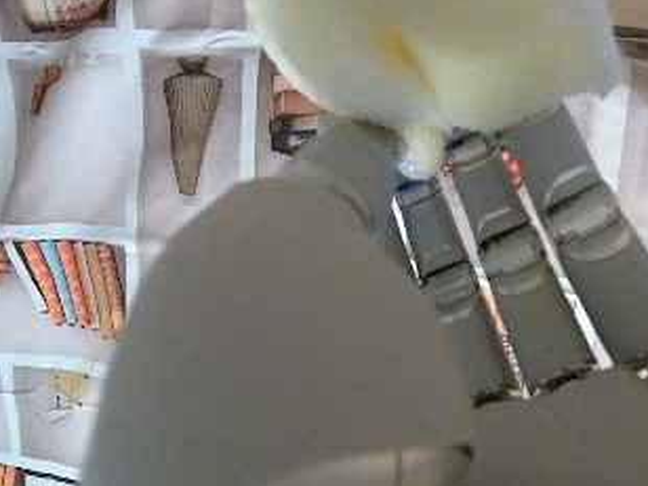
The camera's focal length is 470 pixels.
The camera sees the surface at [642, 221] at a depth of 335 mm.
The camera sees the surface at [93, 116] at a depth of 611 mm.
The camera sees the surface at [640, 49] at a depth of 366 mm.
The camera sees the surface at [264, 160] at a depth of 523 mm.
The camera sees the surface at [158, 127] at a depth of 586 mm.
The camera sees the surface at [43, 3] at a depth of 626 mm.
